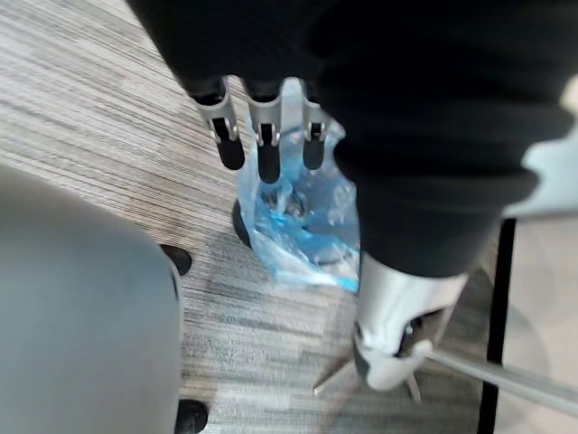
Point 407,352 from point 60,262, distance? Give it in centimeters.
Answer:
9.3 centimeters
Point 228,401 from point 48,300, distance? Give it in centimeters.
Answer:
61.1 centimeters
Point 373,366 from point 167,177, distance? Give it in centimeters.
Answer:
57.8 centimeters
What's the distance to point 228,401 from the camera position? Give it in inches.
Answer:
22.1 inches
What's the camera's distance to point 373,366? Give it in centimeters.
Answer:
7.2 centimeters
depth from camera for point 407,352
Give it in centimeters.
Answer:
6.7 centimeters
